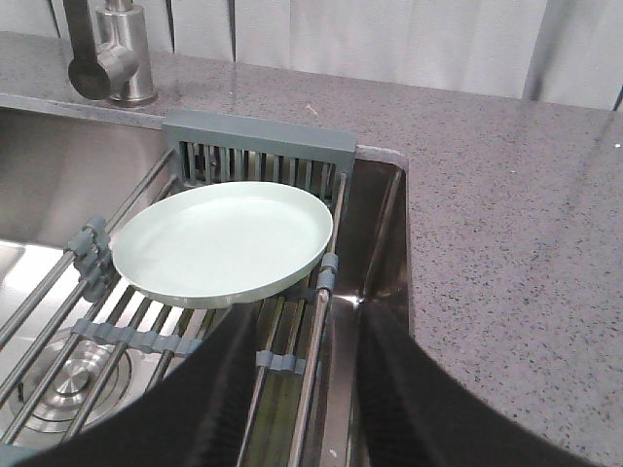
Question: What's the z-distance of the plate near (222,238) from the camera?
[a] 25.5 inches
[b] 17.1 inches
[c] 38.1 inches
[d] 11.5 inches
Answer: b

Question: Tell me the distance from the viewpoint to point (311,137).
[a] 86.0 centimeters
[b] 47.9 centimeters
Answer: b

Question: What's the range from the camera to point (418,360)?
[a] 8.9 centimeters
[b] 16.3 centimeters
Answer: a

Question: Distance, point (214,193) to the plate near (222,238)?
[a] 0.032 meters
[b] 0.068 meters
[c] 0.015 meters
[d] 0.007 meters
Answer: b

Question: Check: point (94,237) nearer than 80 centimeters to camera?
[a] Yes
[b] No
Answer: a

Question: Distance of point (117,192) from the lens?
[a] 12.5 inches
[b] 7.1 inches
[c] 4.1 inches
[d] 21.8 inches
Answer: d

